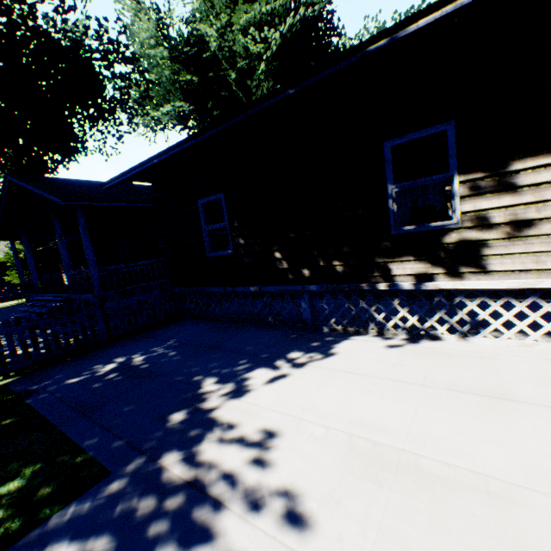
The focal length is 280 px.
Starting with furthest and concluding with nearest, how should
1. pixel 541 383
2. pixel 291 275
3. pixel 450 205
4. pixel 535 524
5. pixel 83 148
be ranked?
1. pixel 450 205
2. pixel 83 148
3. pixel 291 275
4. pixel 541 383
5. pixel 535 524

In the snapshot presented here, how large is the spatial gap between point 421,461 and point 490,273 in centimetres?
317

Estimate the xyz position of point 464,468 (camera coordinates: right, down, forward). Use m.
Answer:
(1.62, 1.66, 2.36)

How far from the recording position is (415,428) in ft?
9.51

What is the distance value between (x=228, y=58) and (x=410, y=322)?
3646cm

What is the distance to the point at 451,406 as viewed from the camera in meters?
3.14

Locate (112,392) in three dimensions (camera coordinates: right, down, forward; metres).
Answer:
(-2.78, 1.99, 4.70)

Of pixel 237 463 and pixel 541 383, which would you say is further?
pixel 541 383

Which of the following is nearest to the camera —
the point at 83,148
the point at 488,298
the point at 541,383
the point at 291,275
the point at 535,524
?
the point at 535,524

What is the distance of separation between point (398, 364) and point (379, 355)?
40 centimetres

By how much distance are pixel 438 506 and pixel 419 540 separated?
12.8 inches

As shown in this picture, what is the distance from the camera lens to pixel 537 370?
359 centimetres

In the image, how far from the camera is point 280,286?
256 inches

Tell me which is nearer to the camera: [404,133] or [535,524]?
[535,524]

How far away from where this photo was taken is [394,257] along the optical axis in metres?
5.01

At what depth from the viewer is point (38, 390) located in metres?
5.20

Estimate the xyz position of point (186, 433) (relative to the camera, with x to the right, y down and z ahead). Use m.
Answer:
(-1.08, 1.92, 3.35)

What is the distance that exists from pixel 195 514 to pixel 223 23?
127ft

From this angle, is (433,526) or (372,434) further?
(372,434)

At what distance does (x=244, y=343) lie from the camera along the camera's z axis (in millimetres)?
6086

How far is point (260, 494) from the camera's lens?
2.39 metres

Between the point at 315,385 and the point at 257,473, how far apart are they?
160cm

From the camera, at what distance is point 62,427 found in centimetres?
386
